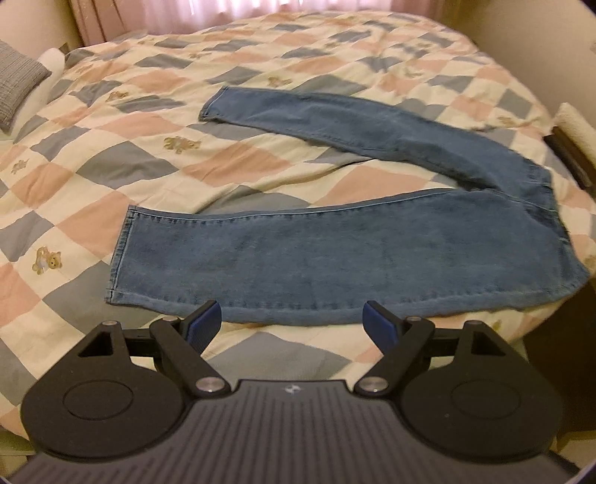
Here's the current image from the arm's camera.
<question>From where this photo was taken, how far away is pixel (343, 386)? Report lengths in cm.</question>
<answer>Looks like 6.0 cm.</answer>
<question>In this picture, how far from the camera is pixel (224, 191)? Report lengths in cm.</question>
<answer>47.5 cm from the camera.</answer>
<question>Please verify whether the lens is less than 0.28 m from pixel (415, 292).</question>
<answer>no</answer>
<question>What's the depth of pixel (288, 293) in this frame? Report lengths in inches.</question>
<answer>Roughly 15.3 in from the viewpoint.</answer>
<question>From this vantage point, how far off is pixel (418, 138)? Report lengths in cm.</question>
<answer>Close to 53.0 cm.</answer>
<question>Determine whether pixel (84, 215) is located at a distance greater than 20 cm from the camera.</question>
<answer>yes</answer>
